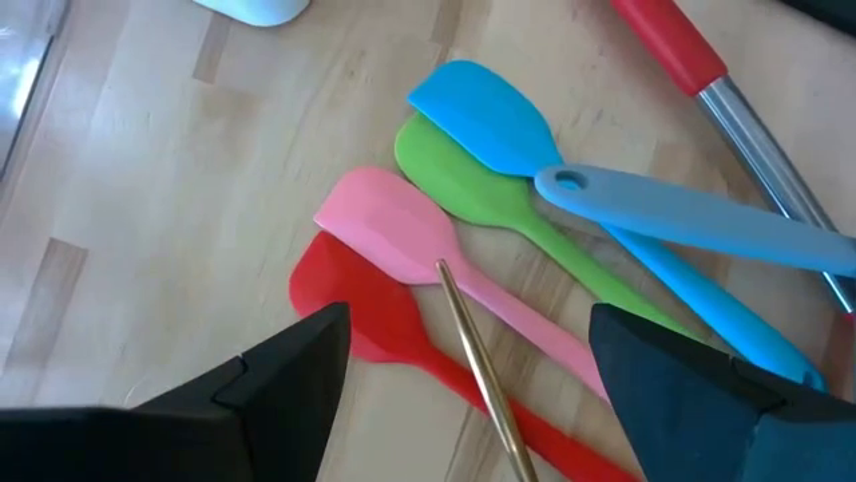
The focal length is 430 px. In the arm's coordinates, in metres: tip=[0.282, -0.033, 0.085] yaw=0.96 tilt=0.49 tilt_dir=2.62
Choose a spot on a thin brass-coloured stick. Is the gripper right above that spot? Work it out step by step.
Thin brass-coloured stick: pixel (476, 350)
Going straight down, the gripper lands at: (465, 315)
Offset right in the picture ≈ 0.004 m
Offset up in the picture ≈ -0.014 m
Picture right, in the arm's axes = (cos(yaw), sin(yaw)) = (cos(0.96), sin(0.96)) = (0.574, 0.819)
Picture up, in the arm's axes = (-sin(yaw), cos(yaw)) = (-0.819, 0.574)
Move = offset right × picture right + offset up × picture up = 0.004 × (0.574, 0.819) + (-0.014) × (-0.819, 0.574) = (0.014, -0.005) m
Goal = tip + move = (0.282, -0.033) + (0.014, -0.005) = (0.296, -0.038) m
Distance to move = √(0.014² + (-0.005)²) = 0.015 m
Lined up (within 0.02 m)? 0.015 < 0.02, so yes
